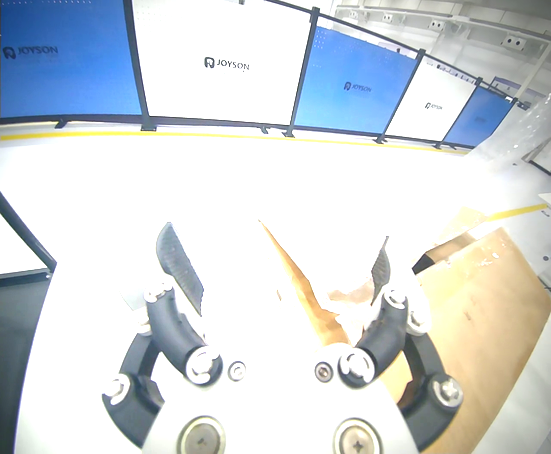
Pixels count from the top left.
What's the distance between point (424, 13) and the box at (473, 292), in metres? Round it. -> Estimated: 5.2 m.
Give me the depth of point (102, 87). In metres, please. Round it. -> Estimated at 1.6 m.
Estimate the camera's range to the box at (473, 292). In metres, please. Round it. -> Close to 0.2 m.
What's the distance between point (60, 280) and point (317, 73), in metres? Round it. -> That's roughly 2.6 m.
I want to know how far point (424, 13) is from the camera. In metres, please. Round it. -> Looks like 3.0 m.
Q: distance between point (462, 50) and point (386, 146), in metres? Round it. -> I get 2.9 m.
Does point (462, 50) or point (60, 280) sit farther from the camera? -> My answer is point (462, 50).
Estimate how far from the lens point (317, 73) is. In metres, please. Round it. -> Roughly 2.1 m.
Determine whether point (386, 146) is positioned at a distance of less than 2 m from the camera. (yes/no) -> no
